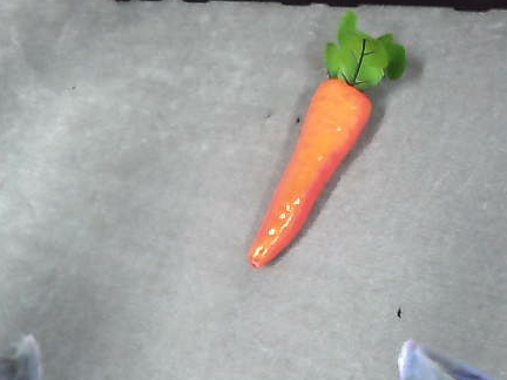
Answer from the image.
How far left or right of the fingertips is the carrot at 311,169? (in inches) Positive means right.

2.3

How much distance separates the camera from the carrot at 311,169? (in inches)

13.9

